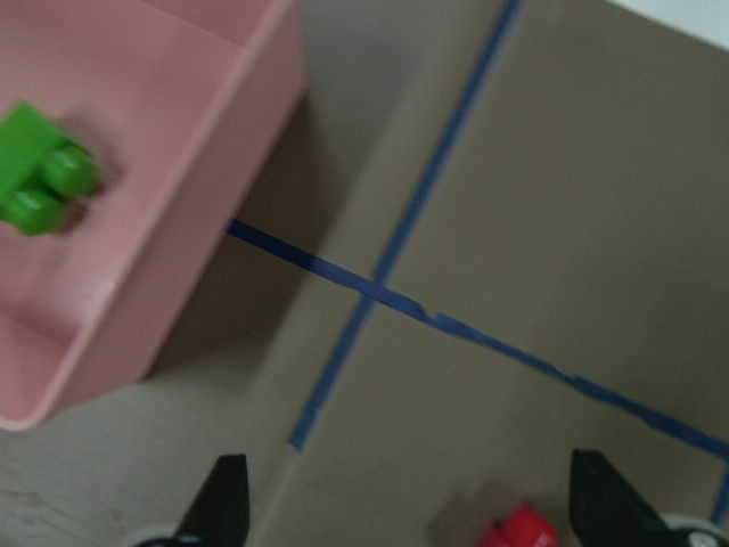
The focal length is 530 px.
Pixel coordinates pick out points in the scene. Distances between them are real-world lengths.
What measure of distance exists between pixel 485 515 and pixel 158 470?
0.642 feet

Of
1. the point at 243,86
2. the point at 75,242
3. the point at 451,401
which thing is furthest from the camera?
the point at 75,242

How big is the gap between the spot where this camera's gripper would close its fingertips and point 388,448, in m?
0.159

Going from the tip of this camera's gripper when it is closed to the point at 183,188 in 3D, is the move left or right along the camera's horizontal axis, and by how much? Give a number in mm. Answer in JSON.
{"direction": "left", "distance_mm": 94}

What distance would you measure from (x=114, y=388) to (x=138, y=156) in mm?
154

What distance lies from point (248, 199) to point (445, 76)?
0.500ft

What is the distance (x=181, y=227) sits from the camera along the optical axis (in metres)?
0.259

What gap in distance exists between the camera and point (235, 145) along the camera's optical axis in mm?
275

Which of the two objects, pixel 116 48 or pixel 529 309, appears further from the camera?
pixel 116 48

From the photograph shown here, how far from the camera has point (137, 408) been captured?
0.326 meters

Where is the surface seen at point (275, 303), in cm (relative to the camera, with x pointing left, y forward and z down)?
(5.7, 33.1, 1.8)

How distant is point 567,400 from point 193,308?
23.4 cm

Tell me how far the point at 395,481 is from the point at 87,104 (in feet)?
1.035

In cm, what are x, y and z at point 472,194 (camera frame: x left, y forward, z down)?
(-6.7, 33.3, -5.1)

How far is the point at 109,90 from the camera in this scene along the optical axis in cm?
35.6

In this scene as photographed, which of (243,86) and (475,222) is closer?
(243,86)

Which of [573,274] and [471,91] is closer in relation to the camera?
[573,274]

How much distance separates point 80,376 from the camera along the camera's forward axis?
8.98 inches

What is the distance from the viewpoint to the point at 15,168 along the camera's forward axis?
30.2cm

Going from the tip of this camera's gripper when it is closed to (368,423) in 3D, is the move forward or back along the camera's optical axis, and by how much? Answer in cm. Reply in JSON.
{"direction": "forward", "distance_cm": 15.5}

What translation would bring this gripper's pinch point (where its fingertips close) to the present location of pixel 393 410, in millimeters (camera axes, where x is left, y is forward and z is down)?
(-4, 155, 23)

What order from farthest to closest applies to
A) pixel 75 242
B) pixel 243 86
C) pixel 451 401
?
pixel 75 242 → pixel 451 401 → pixel 243 86

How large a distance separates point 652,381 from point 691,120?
6.52 inches

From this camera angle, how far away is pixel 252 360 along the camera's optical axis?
12.84 inches

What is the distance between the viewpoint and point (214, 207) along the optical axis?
29.3cm

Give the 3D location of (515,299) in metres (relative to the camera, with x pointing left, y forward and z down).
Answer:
(-0.091, 0.321, 0.014)

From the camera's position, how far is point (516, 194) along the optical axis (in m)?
0.331
